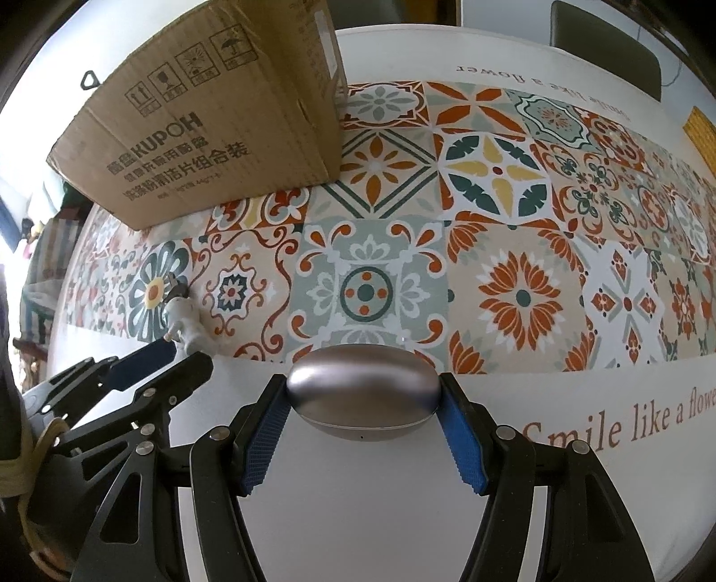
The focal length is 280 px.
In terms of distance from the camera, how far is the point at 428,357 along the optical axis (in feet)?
0.455

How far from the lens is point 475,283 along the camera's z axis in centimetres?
14.6

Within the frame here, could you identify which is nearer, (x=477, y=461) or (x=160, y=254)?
(x=477, y=461)

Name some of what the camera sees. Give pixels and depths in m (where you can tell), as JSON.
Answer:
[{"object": "silver oval case", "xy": [361, 389], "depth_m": 0.092}, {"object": "dark chair", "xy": [603, 40]}, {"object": "cloth", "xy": [514, 250], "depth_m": 0.147}, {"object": "white table", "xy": [358, 514], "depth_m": 0.119}]

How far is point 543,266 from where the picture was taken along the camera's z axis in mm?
141

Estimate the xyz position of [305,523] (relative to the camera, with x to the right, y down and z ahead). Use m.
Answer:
(-0.032, 0.123, 0.120)

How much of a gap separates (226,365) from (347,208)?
5.04 inches

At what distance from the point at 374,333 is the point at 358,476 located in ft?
0.256

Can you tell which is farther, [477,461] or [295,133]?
[295,133]

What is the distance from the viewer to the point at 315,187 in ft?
0.609

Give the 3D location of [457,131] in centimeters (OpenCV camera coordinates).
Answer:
(7.8, -14.5, 18.3)

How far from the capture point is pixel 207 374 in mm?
136

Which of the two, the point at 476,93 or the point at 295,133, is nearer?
the point at 295,133

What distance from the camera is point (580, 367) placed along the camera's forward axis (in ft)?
0.394

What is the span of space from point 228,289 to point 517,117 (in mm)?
291

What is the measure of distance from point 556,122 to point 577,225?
139 millimetres

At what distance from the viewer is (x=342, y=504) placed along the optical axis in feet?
0.399

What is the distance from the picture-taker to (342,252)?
0.165m
